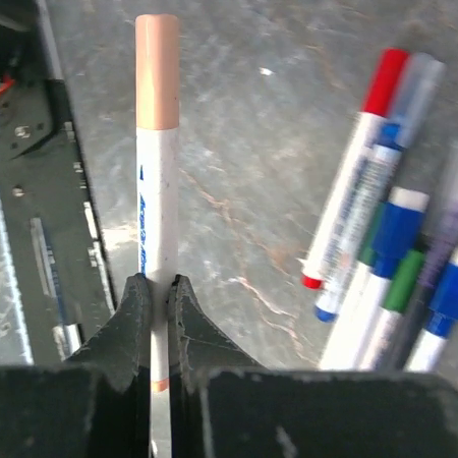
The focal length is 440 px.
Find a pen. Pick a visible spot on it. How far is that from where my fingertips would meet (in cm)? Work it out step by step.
Where the fingertips would meet: at (163, 285), depth ≈ 15.0 cm
Pen: at (384, 83), depth ≈ 20.6 cm
Ahead = object depth - fingertip depth = 20.6 - 15.0 = 5.6 cm
Right of the fingertips ≈ 10.4 cm
Down from the fingertips ≈ -8.8 cm
Total distance = √(ahead² + right² + down²) = √(5.6² + 10.4² + (-8.8)²) = 14.7 cm
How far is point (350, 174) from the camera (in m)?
0.217
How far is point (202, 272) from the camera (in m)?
0.286
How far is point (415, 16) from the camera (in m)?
0.205
